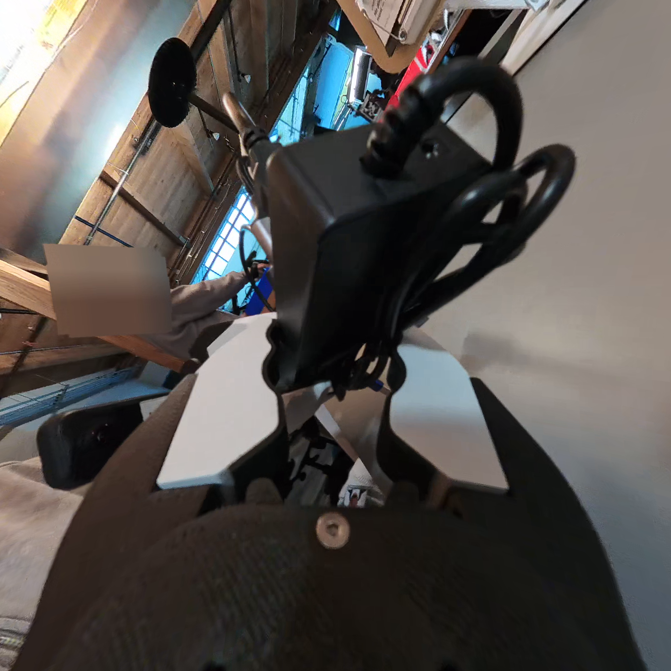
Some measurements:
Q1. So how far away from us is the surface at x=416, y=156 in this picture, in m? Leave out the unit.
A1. 0.071

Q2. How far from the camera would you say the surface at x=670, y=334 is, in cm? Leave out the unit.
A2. 9.9

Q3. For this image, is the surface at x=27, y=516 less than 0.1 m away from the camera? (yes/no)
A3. No

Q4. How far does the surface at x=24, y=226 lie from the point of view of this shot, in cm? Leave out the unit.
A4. 187.7

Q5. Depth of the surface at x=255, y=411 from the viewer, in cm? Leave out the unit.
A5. 7.8

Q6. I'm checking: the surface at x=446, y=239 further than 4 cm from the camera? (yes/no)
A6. Yes

